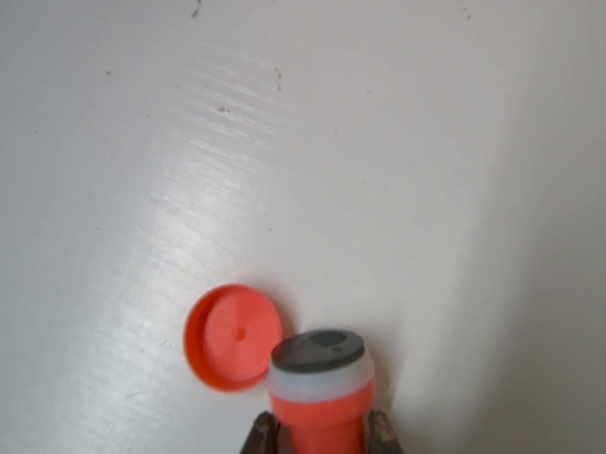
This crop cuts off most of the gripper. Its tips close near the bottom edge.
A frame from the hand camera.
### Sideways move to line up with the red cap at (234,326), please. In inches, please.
1.0 inches left.

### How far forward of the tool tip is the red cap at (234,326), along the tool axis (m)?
0.014 metres.

